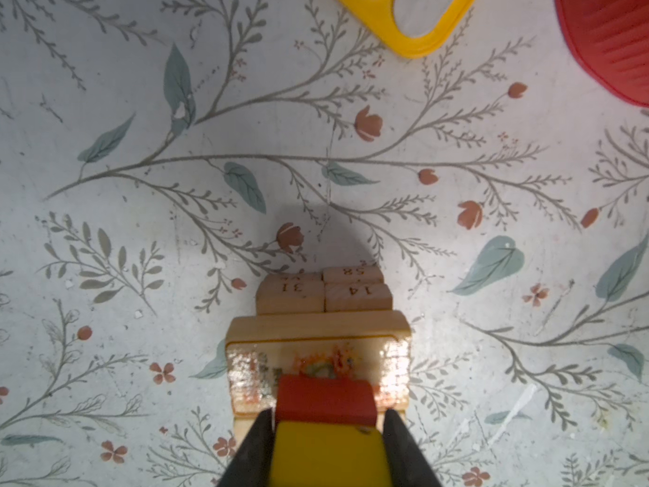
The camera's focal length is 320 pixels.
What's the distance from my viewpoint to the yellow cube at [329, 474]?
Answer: Close to 74 millimetres.
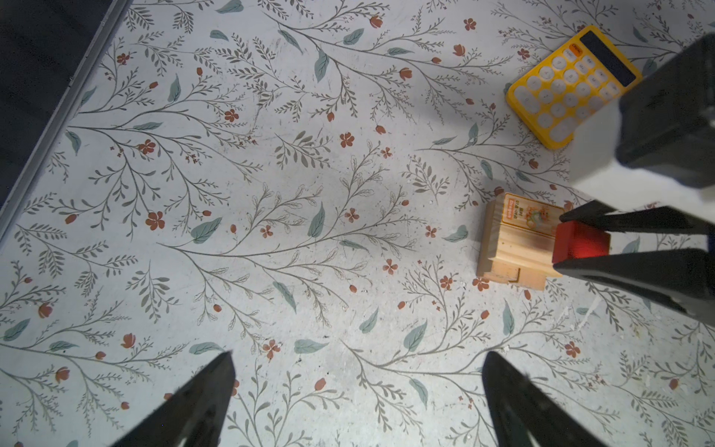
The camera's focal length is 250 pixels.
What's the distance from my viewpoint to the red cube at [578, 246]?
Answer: Close to 179 millimetres.
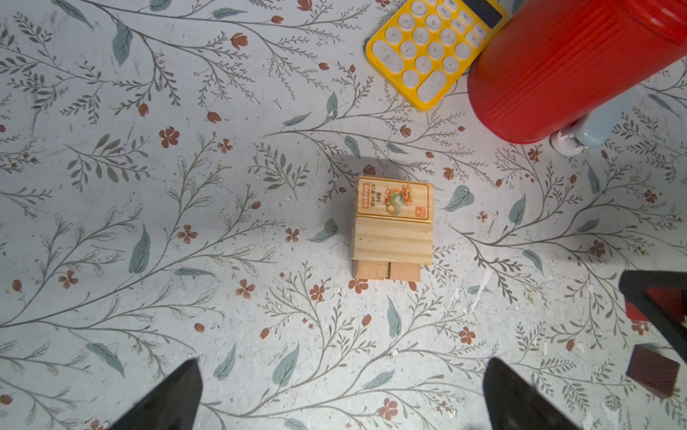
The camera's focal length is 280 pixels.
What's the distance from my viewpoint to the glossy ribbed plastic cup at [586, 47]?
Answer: Close to 188 millimetres.
